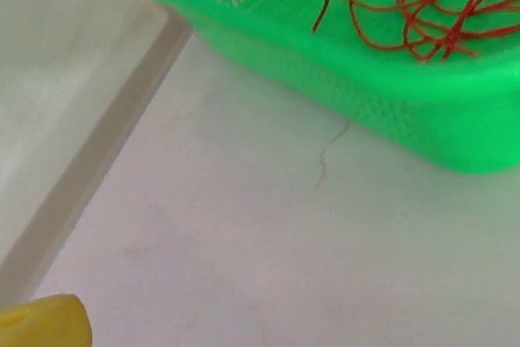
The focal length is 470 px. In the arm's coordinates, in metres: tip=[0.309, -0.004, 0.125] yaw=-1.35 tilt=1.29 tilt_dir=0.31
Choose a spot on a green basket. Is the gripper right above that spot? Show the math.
Green basket: at (476, 115)
Going straight down, the gripper lands: below the picture
Gap right in the picture ≈ 0.050 m
Gap up in the picture ≈ 0.098 m
Picture right, in the arm's axes = (cos(yaw), sin(yaw)) = (cos(-1.35), sin(-1.35)) = (0.219, -0.976)
Picture up, in the arm's axes = (-sin(yaw), cos(yaw)) = (0.976, 0.219)
Move = gap right × picture right + gap up × picture up = 0.050 × (0.219, -0.976) + 0.098 × (0.976, 0.219) = (0.107, -0.027) m
Target = tip + move = (0.309, -0.004) + (0.107, -0.027) = (0.416, -0.031) m
Length of the move = √(0.107² + (-0.027)²) = 0.110 m
Lined up (within 0.02 m)? 0.110 ≥ 0.02, so no
